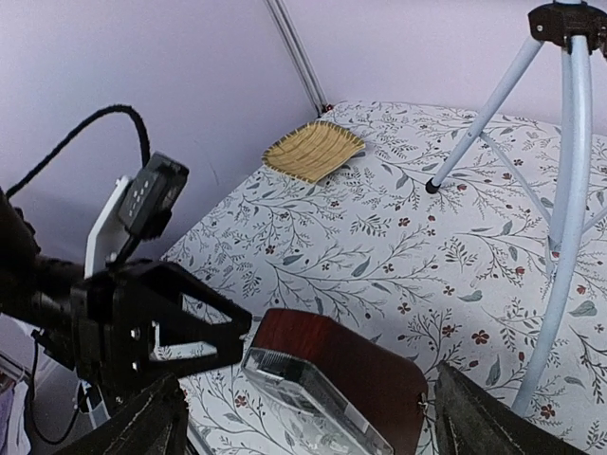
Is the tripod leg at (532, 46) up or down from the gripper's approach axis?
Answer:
up
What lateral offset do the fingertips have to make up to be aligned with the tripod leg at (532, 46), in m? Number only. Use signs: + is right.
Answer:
+0.168
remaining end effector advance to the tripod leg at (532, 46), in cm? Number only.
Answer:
15.0
